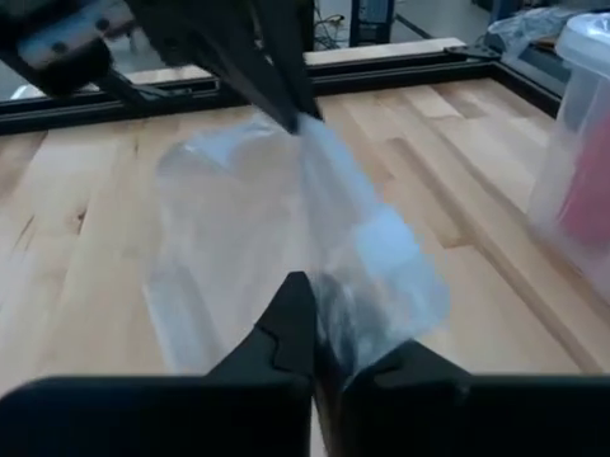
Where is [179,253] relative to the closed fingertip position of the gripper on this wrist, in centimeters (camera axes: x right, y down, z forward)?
(-10.4, 0.2, 22.3)

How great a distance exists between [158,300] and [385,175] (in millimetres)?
251

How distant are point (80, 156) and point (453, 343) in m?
0.437

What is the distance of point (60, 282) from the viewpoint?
1.035 feet

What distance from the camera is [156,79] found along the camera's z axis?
2.068 feet

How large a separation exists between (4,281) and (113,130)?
0.863 ft

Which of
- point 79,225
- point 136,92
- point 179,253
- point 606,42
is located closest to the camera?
point 606,42

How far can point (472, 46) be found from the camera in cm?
66.2

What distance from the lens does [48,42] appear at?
15.9 centimetres

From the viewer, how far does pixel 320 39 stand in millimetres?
2971

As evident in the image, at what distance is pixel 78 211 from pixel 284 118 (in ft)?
1.045

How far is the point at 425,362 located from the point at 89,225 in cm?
37.8

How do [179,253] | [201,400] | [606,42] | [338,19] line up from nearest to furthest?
[201,400] → [606,42] → [179,253] → [338,19]

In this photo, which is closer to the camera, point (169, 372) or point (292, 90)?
point (292, 90)

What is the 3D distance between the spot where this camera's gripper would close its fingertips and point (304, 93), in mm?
77

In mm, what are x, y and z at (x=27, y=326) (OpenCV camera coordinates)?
(-202, 72, 283)

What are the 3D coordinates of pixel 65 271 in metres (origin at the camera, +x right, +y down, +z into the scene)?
(-0.198, 0.035, 0.325)

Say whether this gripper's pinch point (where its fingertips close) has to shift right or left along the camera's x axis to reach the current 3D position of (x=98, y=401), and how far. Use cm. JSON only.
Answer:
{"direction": "left", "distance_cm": 1.8}

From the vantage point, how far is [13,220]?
0.377m

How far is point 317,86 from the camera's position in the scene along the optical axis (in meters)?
0.573

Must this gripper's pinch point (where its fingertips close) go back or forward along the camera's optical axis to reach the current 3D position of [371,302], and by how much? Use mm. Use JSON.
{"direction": "back", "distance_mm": 31}

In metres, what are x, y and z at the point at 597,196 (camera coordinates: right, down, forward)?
(0.201, -0.022, 0.301)

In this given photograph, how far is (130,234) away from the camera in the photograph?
360 mm

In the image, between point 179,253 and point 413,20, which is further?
point 413,20

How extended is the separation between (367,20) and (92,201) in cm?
240.7

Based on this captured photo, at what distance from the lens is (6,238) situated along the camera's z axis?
0.358 meters

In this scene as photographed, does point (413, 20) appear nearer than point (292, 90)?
No
